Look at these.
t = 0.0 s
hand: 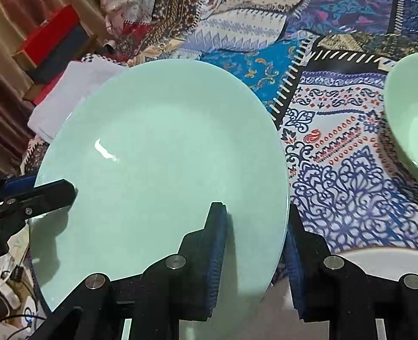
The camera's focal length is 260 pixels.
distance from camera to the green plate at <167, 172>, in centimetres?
Estimated at 15.2 centimeters.

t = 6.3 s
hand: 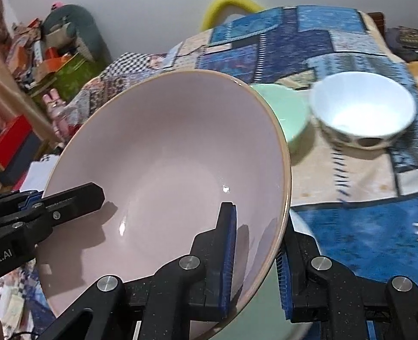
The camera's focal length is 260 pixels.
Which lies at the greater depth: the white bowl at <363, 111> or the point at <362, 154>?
The white bowl at <363, 111> is the more distant one.

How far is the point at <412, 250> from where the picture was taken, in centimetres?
19.0 centimeters.

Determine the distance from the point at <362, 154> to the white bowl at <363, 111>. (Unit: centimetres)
It comes to 9.1 centimeters.

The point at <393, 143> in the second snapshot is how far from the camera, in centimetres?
Estimated at 26.8 centimeters.

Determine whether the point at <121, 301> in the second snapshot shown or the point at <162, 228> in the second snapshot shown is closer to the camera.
The point at <121, 301> in the second snapshot shown.

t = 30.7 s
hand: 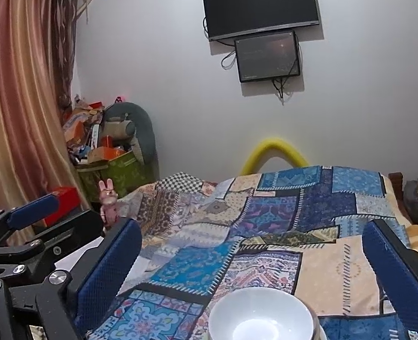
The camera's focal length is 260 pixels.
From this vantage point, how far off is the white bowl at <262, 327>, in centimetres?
The depth is 35.2 centimeters.

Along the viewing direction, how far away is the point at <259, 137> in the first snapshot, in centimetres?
I'd say 12.2 centimeters.

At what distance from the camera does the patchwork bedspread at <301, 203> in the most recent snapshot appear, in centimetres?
89.3 centimeters or so.

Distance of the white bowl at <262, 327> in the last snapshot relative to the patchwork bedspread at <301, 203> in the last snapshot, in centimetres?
Roughly 60.8 centimeters in a straight line.

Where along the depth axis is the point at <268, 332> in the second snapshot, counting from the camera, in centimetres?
Roughly 18.8 centimeters from the viewpoint.

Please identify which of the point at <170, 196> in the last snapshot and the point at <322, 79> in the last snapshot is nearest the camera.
Should be the point at <170, 196> in the last snapshot.

